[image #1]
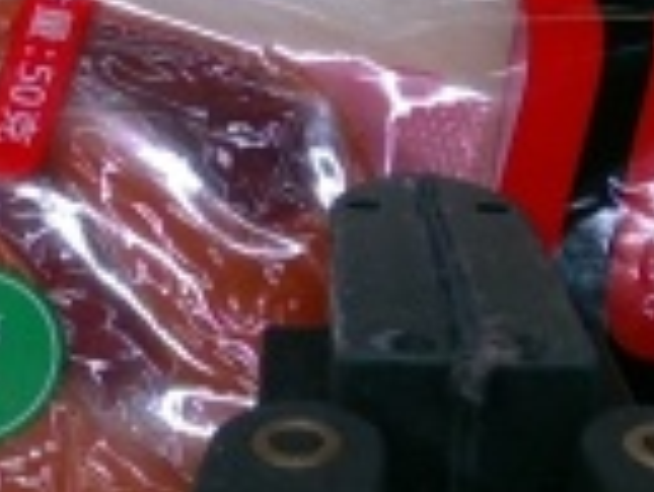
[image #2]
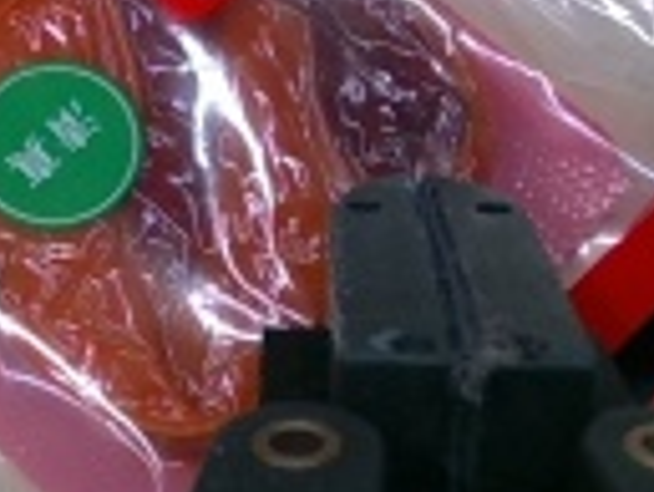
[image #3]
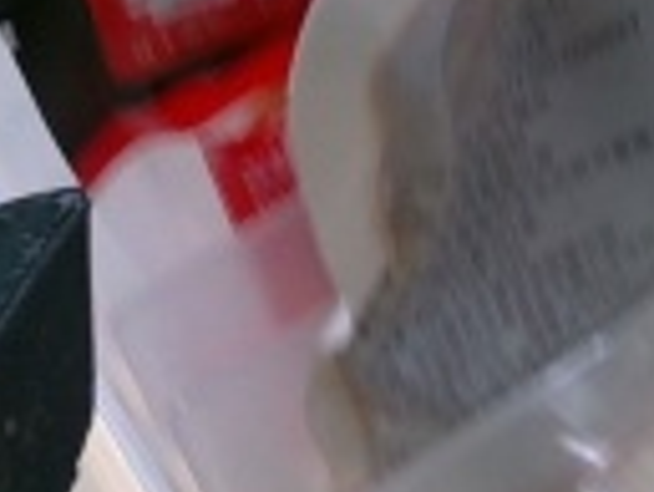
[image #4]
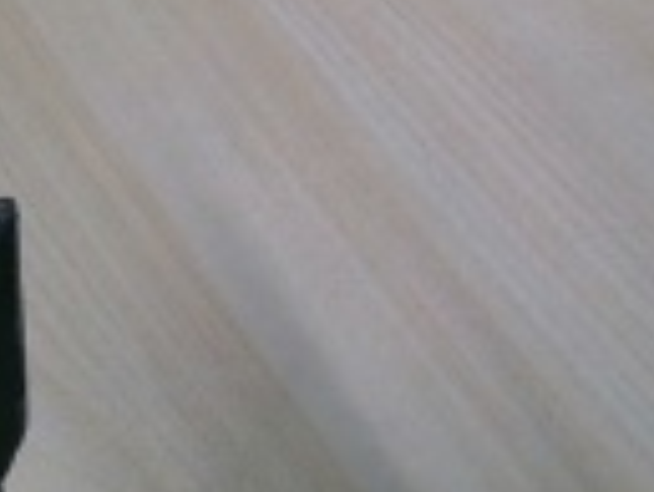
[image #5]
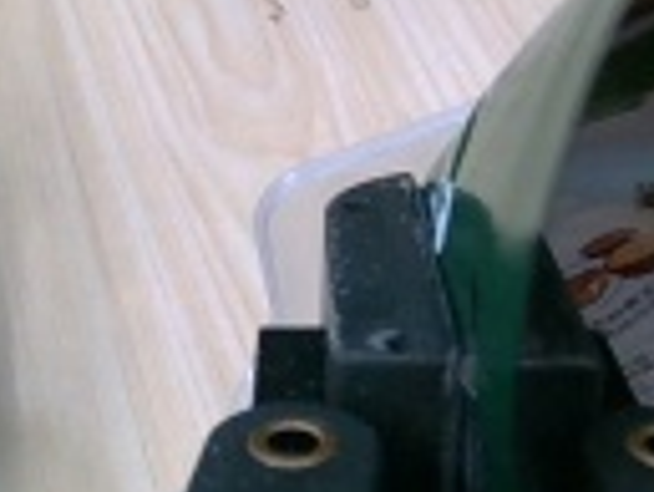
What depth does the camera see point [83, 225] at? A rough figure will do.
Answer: around 0.31 m
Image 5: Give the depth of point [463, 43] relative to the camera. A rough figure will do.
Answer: around 0.33 m
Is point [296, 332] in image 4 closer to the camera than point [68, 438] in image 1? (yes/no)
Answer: no
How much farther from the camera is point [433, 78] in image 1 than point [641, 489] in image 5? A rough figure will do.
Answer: 0.05 m
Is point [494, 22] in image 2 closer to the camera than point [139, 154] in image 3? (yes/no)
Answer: yes
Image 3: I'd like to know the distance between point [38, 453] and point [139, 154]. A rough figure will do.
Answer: around 0.09 m
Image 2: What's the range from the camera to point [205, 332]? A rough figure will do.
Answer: around 0.10 m
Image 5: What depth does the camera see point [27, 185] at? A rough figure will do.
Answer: around 0.32 m
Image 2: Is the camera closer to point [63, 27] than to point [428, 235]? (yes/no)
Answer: no
